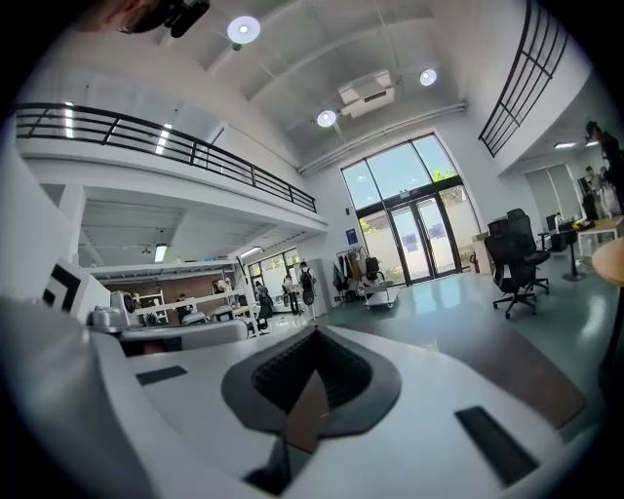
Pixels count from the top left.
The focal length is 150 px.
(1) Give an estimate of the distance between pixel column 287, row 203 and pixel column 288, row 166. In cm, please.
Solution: 234.4
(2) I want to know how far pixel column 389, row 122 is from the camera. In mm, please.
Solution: 3568
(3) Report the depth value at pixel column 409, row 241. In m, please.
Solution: 4.058
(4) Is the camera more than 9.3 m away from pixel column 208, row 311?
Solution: No.
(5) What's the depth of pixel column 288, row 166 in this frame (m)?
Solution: 4.603
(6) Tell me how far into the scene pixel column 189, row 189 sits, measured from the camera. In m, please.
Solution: 1.487
